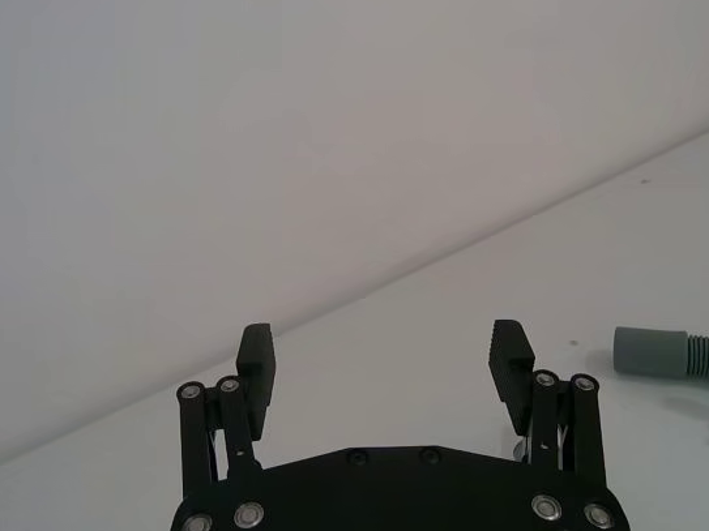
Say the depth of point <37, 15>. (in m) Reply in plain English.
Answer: The distance between the lens and point <37, 15> is 0.376 m.
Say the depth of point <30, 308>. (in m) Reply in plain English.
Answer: The distance between the lens and point <30, 308> is 0.463 m.
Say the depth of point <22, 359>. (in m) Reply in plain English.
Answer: The distance between the lens and point <22, 359> is 0.477 m.
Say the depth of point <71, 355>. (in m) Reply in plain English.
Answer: The distance between the lens and point <71, 355> is 0.492 m.
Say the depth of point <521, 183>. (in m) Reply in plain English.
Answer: The distance between the lens and point <521, 183> is 0.648 m.
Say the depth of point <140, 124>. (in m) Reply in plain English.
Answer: The distance between the lens and point <140, 124> is 0.424 m.
